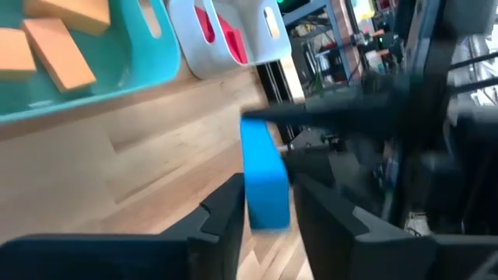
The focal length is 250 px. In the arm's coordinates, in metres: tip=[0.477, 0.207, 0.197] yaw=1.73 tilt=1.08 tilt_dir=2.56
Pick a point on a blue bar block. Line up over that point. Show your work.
Blue bar block: pixel (261, 171)
Spot straight below the gripper: (86, 212)
Error right in the image ≈ -0.019 m (as if seen from straight overhead; perspective puts the point's pixel right of the landing spot)
Error up in the image ≈ 0.002 m
Image right, in the arm's axes = (cos(yaw), sin(yaw)) = (cos(1.73), sin(1.73)) = (-0.159, 0.987)
Image up, in the arm's axes = (-sin(yaw), cos(yaw)) = (-0.987, -0.159)
Move = error right × image right + error up × image up = -0.019 × (-0.159, 0.987) + 0.002 × (-0.987, -0.159) = (0.001, -0.019) m
New position = tip + move = (0.477, 0.207) + (0.001, -0.019) = (0.478, 0.188) m
Distance to move = √(0.001² + (-0.019)²) = 0.019 m
Lined up already (within 0.02 m)? 0.019 < 0.02, so yes
